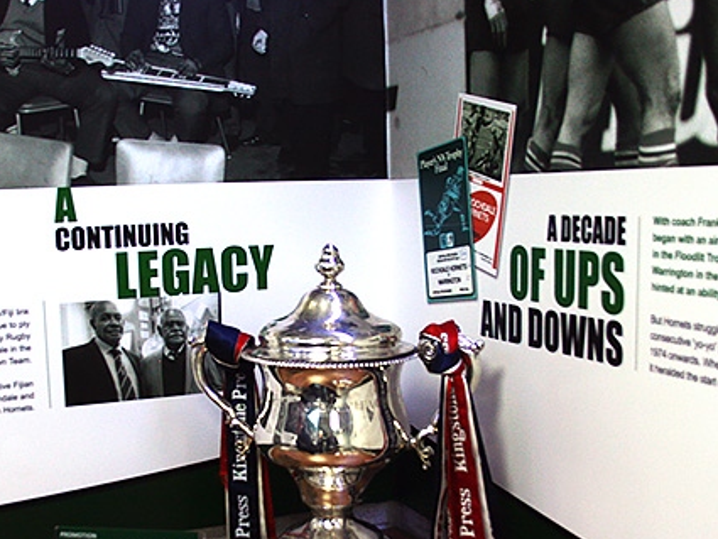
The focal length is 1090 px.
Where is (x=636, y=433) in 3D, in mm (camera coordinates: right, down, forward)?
(329, 195, 1297)

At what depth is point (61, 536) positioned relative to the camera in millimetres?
1477

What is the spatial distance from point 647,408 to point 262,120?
829 mm

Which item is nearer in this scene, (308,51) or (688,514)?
(688,514)

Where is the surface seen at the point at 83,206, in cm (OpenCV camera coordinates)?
(-43, -10, 169)

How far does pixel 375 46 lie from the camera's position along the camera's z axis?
1882 millimetres

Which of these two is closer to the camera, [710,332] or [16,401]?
[710,332]

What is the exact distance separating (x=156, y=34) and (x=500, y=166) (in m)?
0.60

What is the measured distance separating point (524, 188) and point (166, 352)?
0.64 m

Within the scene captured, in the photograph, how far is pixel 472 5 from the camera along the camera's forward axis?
5.28 ft

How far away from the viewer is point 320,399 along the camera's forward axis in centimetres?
148

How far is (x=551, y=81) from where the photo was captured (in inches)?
56.1

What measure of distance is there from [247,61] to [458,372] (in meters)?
0.66

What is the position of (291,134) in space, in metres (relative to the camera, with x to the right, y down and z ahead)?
(-0.11, -0.23, 1.82)

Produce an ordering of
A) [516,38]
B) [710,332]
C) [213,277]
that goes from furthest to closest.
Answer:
[213,277] > [516,38] > [710,332]

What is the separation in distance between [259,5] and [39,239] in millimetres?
520

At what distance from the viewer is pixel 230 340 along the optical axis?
5.19 feet

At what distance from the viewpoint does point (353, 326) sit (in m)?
1.49

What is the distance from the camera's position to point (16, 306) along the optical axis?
5.44 ft

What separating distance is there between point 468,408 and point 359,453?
0.16 meters

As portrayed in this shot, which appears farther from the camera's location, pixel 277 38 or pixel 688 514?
pixel 277 38

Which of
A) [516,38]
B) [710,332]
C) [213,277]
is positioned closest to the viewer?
[710,332]

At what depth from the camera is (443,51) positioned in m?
1.70
